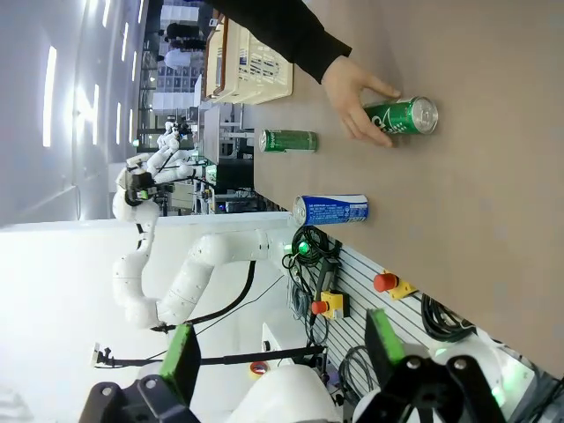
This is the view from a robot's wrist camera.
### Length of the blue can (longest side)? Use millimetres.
139 millimeters

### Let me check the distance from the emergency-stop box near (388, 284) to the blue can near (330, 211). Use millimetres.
201 millimeters

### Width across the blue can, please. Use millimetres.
51 millimeters

